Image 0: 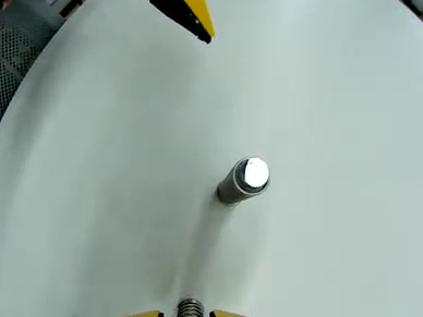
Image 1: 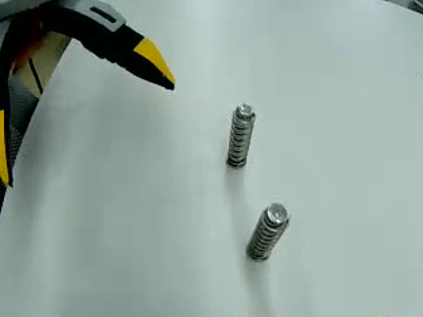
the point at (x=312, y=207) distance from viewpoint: 8 inches
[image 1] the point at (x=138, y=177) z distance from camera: 9 inches
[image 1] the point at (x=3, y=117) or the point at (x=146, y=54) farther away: the point at (x=146, y=54)
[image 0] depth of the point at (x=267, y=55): 7 inches
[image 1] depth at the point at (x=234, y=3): 19 inches
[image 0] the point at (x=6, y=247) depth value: 5 inches
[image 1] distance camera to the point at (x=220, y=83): 12 inches
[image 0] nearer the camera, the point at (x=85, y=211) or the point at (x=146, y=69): the point at (x=85, y=211)
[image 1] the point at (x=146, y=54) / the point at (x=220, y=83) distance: 4 inches
